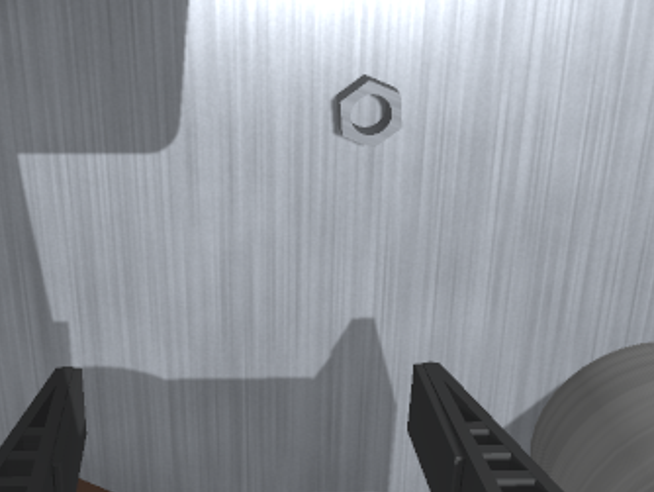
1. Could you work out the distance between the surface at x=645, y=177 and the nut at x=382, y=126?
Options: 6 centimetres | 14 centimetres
6 centimetres
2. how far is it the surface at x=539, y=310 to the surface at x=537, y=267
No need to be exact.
1 centimetre
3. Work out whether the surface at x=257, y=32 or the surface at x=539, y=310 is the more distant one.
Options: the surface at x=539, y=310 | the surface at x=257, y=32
the surface at x=539, y=310
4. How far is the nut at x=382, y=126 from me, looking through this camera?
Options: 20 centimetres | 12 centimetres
20 centimetres
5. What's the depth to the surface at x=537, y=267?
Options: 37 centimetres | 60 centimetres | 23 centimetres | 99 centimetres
23 centimetres
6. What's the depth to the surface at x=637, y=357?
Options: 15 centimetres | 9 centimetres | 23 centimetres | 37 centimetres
23 centimetres
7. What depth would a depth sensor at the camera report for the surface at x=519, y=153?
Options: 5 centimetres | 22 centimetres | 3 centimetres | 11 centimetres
22 centimetres
